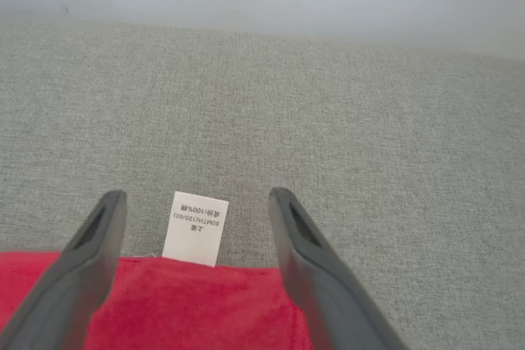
A gripper closing on the white care label needs an opening of about 2.5cm.
The estimated depth of the white care label from the camera is 16.4cm.
